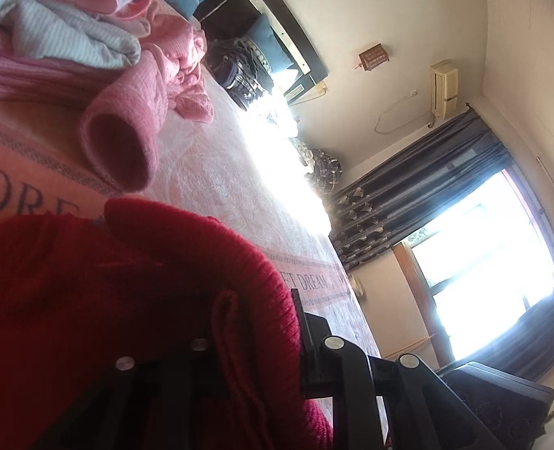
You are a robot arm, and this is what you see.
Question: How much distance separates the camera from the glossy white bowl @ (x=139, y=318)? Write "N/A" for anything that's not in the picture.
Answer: N/A

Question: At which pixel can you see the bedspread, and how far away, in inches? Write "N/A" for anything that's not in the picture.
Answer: (x=225, y=182), 20.0 inches

